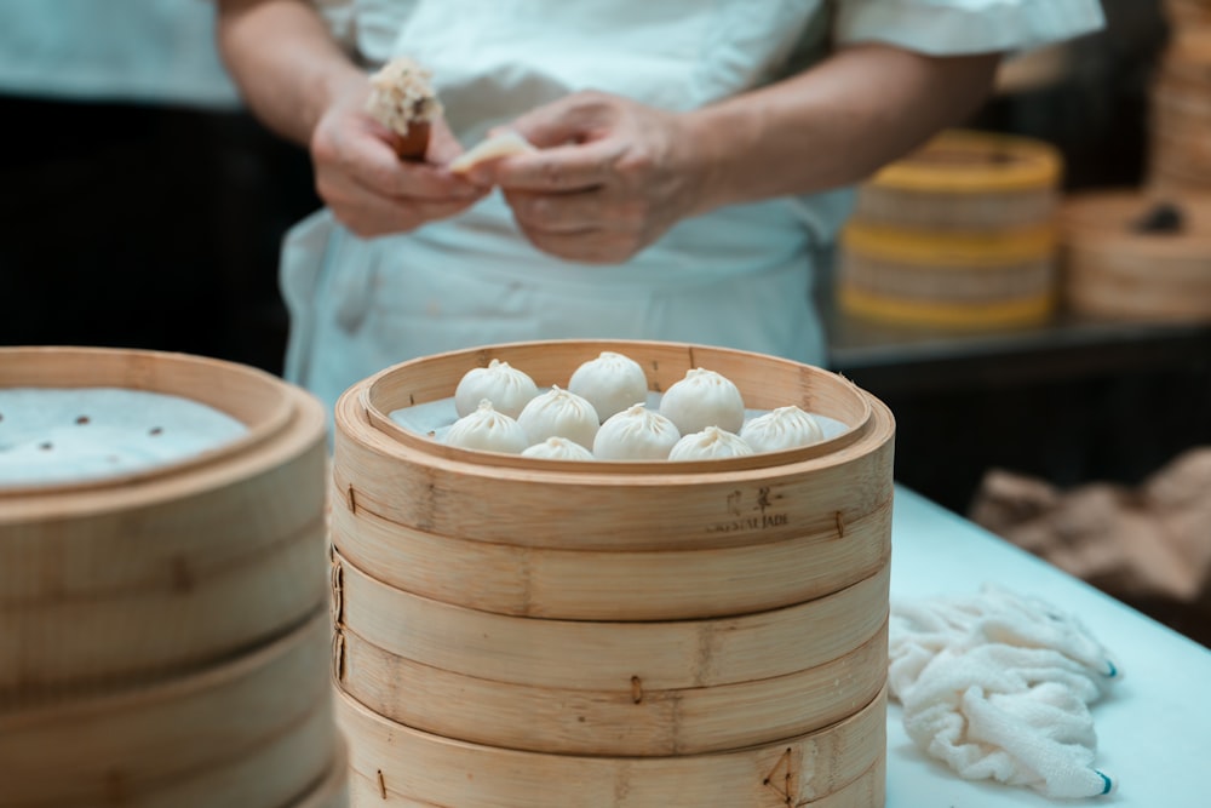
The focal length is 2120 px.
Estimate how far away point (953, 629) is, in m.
1.175
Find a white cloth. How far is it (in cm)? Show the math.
Pixel: (1002, 689)
Endpoints: (893, 614), (1115, 781)
Size in the image = √((1115 − 893)² + (781 − 614)²) = 278 px
True size ≈ 14.5 cm
Depth = focal length × true size / size in the image = 2120 × 14.5 / 278 = 110.6 cm
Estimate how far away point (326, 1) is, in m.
1.633
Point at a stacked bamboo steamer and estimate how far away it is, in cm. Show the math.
Pixel: (956, 235)
Endpoints: (839, 296), (1060, 177)
Size in the image = √((1060 − 839)² + (296 − 177)²) = 251 px
True size ≈ 26.7 cm
Depth = focal length × true size / size in the image = 2120 × 26.7 / 251 = 225.5 cm
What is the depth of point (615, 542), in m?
0.903
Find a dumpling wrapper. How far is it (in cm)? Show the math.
Pixel: (492, 150)
Endpoints: (449, 166), (526, 139)
Size in the image = √((526 − 449)² + (166 − 139)²) = 82 px
True size ≈ 5.0 cm
Depth = focal length × true size / size in the image = 2120 × 5.0 / 82 = 129.3 cm
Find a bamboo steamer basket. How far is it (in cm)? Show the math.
Pixel: (614, 486)
Endpoints: (333, 457), (890, 466)
Size in the image = √((890 − 333)² + (466 − 457)²) = 557 px
True size ≈ 24.3 cm
Depth = focal length × true size / size in the image = 2120 × 24.3 / 557 = 92.5 cm
